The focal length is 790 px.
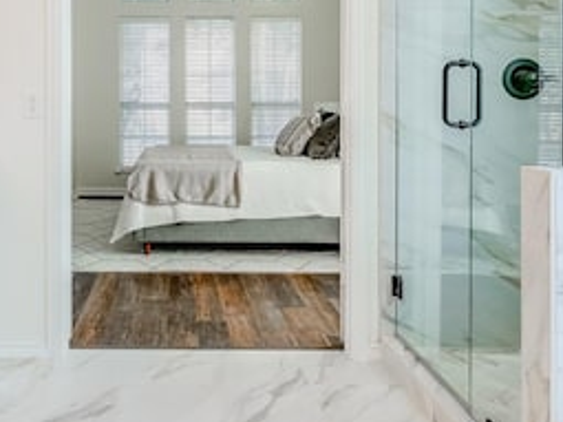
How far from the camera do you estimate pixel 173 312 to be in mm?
3830

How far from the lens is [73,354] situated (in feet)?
10.5

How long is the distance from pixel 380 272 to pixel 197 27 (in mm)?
4950

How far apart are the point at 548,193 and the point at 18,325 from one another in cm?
213

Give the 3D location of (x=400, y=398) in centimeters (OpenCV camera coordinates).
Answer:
(40, 64, 297)

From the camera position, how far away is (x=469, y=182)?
2.75 m

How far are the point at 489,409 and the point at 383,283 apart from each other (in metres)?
0.99

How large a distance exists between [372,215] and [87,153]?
5007 millimetres

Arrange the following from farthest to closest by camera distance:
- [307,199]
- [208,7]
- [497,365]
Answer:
[208,7]
[307,199]
[497,365]

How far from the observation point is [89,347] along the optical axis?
3.30m

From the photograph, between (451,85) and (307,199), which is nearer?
(451,85)

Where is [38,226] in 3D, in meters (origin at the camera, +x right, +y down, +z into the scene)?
(-0.98, 0.07, 3.12)

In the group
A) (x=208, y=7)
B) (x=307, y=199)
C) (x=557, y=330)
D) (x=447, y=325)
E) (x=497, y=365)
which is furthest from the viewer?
(x=208, y=7)

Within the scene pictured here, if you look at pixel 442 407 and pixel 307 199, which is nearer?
pixel 442 407

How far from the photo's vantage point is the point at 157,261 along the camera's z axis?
4.89 m

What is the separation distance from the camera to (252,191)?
5112mm

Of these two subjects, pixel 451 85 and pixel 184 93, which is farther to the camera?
pixel 184 93

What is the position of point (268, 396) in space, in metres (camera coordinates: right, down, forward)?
(-0.06, 0.64, 2.89)

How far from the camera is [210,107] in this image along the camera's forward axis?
306 inches

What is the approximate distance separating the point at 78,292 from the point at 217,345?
1.05m

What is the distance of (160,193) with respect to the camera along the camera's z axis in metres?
5.05

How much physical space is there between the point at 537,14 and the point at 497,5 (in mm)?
333

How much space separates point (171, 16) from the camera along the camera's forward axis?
765 cm
